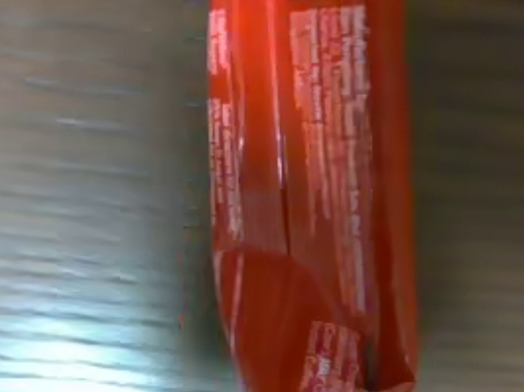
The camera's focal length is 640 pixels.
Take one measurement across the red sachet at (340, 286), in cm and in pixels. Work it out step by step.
Real size ~ 2.8 cm
Edge pixels: (218, 292), (411, 284)
Size in pixels = sqrt((411 - 218)**2 + (292 - 284)**2) = 193 px
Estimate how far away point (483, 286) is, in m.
0.119
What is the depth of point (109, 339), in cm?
11.5
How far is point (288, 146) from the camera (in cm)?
8.6
